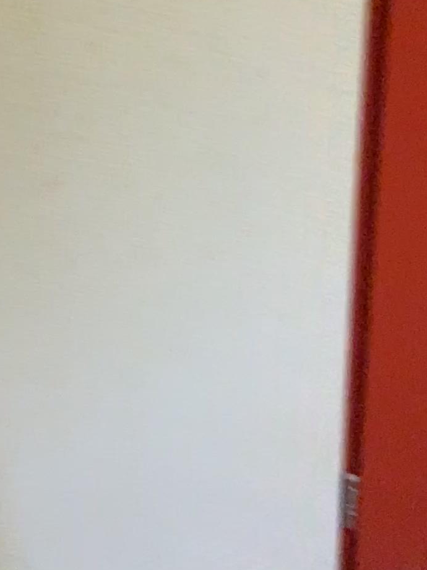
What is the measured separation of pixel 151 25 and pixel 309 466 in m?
0.83

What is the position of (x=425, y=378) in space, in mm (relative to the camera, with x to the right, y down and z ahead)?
(369, 161, 1777)

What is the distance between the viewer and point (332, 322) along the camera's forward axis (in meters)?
1.61

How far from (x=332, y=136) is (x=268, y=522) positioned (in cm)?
70

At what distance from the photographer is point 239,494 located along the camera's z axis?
1.70 metres

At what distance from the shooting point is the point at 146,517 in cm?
165

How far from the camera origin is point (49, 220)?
135cm

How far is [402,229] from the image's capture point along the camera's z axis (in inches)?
63.6

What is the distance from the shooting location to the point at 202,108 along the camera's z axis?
4.46ft

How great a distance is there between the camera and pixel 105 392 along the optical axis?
4.95 ft

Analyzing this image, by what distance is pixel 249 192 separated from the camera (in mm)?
1445

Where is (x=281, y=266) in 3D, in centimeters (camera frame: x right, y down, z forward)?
(10, -3, 152)

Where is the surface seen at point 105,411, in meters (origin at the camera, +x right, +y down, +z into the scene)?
(-0.17, 0.19, 1.53)

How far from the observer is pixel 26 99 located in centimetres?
126
